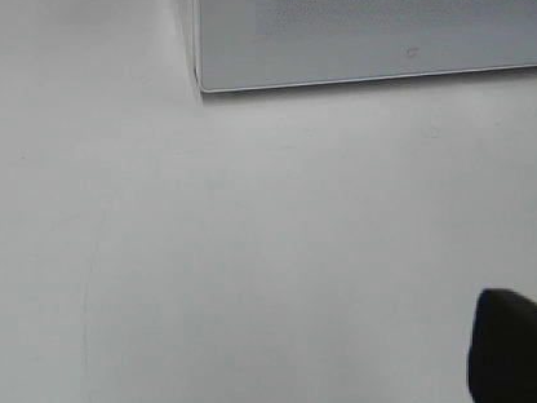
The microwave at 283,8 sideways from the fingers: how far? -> 5.1 cm to the right
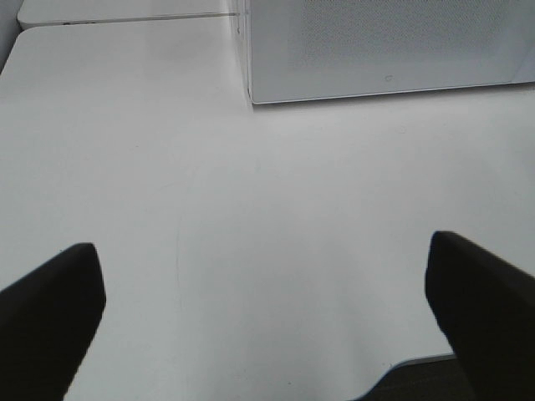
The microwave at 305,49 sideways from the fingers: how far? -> 5.1 cm to the right
